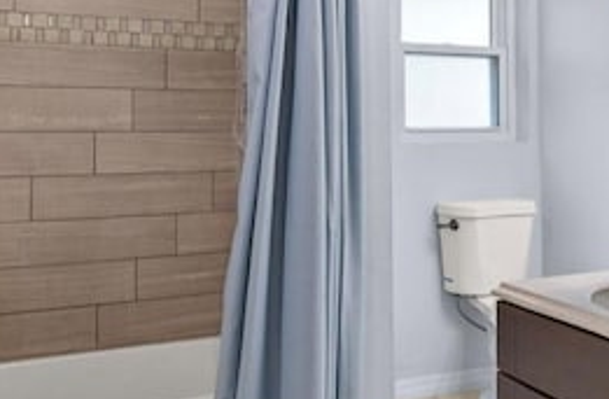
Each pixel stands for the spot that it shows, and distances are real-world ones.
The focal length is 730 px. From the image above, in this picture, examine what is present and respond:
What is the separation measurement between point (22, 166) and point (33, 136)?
0.37 feet

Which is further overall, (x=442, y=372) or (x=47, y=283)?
(x=442, y=372)

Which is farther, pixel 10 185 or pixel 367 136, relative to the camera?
pixel 10 185

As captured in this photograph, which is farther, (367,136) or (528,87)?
(528,87)

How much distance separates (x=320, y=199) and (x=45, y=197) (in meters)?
1.12

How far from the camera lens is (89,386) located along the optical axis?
108 inches

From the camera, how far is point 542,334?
1.48 metres

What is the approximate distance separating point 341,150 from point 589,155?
1538 millimetres

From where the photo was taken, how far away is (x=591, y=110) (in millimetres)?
3114

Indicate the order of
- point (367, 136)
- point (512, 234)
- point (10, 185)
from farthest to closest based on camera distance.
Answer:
point (512, 234) > point (10, 185) > point (367, 136)

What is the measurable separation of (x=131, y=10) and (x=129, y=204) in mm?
719

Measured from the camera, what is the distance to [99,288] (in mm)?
2787

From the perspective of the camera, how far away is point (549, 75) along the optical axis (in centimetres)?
335

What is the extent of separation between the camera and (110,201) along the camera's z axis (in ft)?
9.07

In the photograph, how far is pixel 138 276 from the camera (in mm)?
2838

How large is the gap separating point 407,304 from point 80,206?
4.86 ft

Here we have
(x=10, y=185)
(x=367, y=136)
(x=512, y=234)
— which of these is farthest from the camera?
(x=512, y=234)

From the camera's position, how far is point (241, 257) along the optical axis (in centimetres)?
213

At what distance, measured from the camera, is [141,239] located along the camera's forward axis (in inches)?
111

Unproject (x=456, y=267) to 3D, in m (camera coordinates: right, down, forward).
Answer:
(0.68, 0.29, 3.22)

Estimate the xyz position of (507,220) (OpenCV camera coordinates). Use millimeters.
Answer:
(898, 88, 3168)

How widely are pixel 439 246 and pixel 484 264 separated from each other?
0.80 ft

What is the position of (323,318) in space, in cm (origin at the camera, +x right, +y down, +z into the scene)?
(6, 33, 212)
